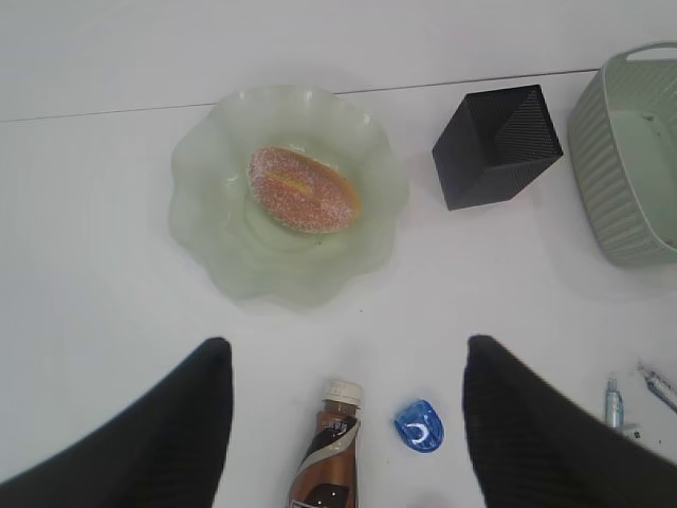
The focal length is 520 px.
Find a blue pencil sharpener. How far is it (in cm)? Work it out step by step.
Pixel: (420, 423)
Edges: (402, 440), (438, 416)
Size in pixels = sqrt((438 - 402)^2 + (440 - 416)^2) = 43 px
True size ≈ 3.8 cm
Depth = focal length * true size / size in pixels = 520 * 3.8 / 43 = 46.0 cm
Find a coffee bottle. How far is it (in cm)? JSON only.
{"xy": [331, 461], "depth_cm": 41.5}
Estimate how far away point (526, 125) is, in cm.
49.4
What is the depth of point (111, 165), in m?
0.52
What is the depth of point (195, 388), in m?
0.09
